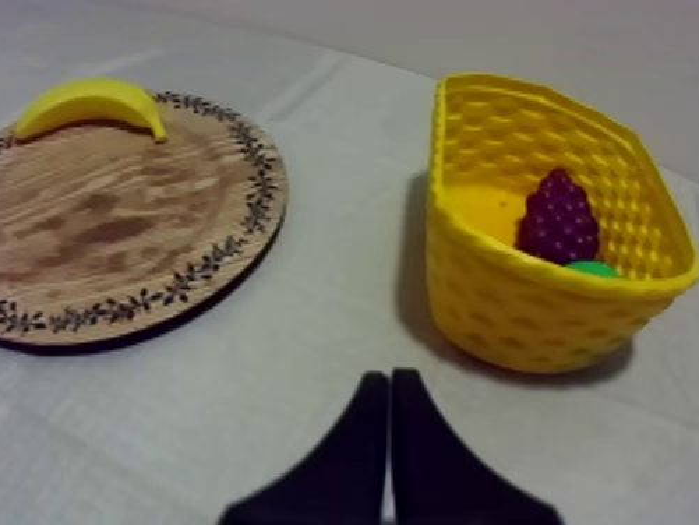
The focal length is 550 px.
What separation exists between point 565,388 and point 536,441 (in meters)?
0.05

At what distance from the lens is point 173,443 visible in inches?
10.67

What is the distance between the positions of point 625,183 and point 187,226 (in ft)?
1.12

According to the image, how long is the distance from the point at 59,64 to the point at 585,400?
0.64 metres

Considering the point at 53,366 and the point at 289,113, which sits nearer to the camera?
the point at 53,366

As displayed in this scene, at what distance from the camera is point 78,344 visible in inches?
11.93

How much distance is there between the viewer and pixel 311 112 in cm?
52.5

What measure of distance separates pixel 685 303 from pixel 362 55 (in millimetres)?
464

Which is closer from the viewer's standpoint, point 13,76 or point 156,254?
point 156,254

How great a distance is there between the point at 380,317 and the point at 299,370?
6.8 cm

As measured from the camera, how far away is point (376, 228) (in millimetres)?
414

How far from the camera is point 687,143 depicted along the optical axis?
544 millimetres

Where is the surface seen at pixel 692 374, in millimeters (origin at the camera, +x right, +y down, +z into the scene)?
(259, 87, 347)

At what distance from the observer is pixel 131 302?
32.3 centimetres

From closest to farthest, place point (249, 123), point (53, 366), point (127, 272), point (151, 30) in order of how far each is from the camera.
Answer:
point (53, 366) → point (127, 272) → point (249, 123) → point (151, 30)

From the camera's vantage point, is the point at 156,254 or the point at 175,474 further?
the point at 156,254

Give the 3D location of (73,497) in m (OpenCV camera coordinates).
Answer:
(-0.147, 0.120, 0.237)

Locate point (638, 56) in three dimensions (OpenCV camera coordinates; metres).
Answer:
(0.319, -0.235, 0.516)

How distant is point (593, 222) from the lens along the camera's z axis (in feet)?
1.29

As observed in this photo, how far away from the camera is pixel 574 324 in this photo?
0.903ft

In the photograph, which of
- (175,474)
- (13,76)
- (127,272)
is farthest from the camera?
(13,76)

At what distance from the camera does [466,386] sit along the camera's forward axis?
0.32 metres

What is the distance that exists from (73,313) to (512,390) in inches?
11.08
